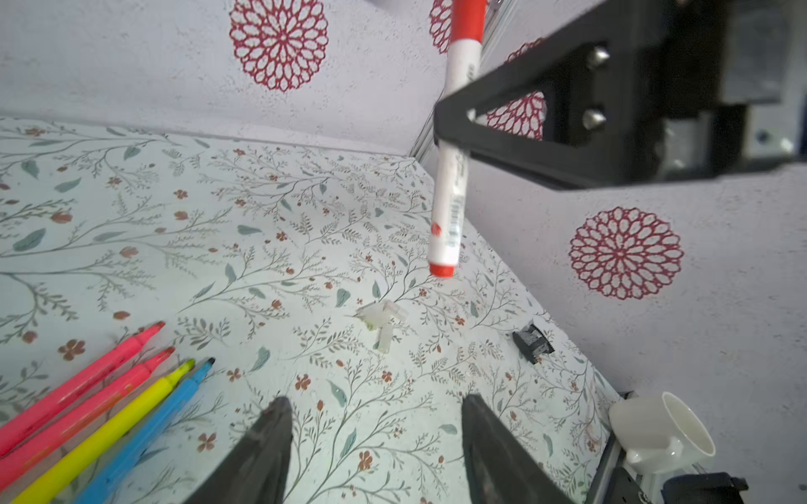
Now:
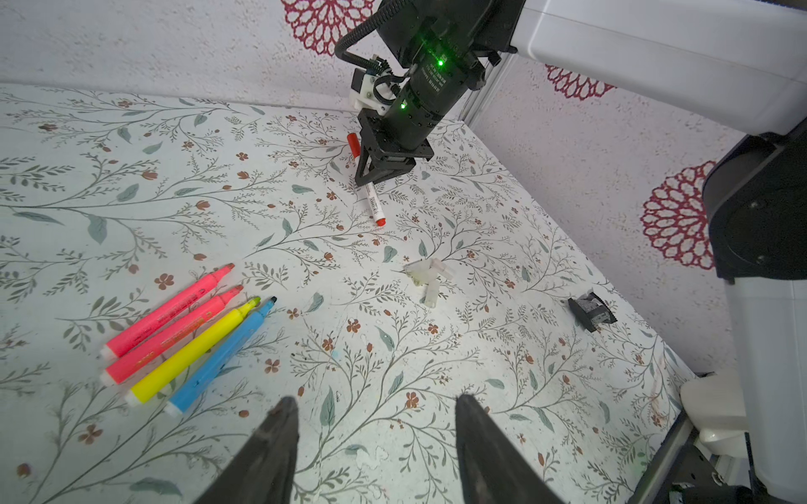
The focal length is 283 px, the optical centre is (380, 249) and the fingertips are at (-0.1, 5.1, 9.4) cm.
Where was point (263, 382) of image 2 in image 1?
[194, 464]
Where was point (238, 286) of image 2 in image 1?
[168, 348]
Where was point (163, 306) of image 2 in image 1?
[68, 383]
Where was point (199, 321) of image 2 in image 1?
[116, 396]
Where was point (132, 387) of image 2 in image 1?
[18, 495]
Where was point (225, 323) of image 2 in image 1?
[150, 396]
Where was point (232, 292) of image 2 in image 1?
[160, 356]
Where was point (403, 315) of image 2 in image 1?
[356, 364]
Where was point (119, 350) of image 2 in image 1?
[3, 447]
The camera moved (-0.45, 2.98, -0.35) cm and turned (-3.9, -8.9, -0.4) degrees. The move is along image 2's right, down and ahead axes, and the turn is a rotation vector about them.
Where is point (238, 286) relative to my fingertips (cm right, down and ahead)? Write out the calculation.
Match in image 1: (168, 348)
Lens distortion: small, but non-square pixels can throw off triangulation
Depth by eye ≈ 29.9 cm
Right of the camera ≈ -14.9 cm
Down from the camera ≈ 3.7 cm
Offset = (right, down, depth) − fingertips = (-14.9, 3.7, 29.9) − (-0.1, 5.1, 9.4) = (-14.8, -1.4, 20.5) cm
If I closed now, would that point be between the fingertips? no
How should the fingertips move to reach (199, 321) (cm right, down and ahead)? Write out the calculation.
Match in image 1: (116, 396)
Lens distortion: small, but non-square pixels can throw off triangulation
Depth by eye ≈ 26.7 cm
Right of the camera ≈ -17.0 cm
Down from the camera ≈ 6.3 cm
Offset = (right, down, depth) − fingertips = (-17.0, 6.3, 26.7) − (-0.1, 5.1, 9.4) = (-16.9, 1.2, 17.3) cm
If I closed now, would that point be between the fingertips? no
